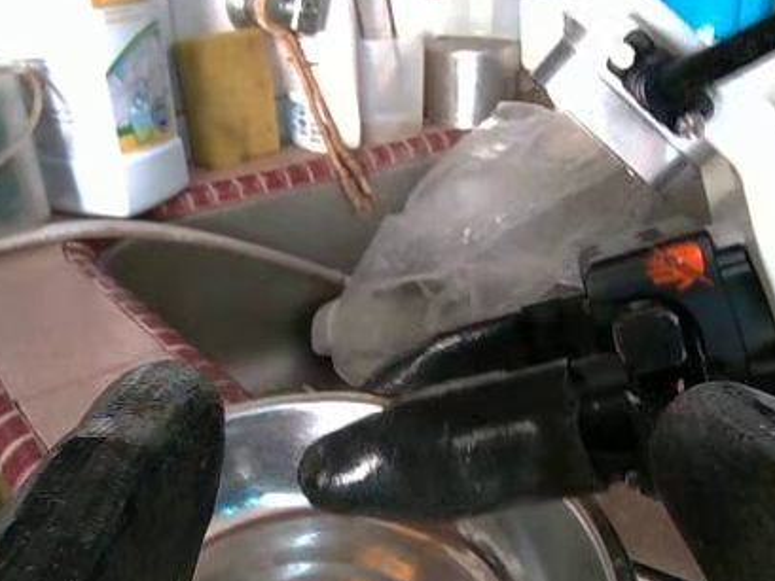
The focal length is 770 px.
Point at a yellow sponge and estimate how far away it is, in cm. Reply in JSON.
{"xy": [222, 67], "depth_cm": 54.5}
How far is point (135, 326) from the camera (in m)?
0.344
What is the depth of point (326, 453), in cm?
17.3
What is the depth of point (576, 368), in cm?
16.4
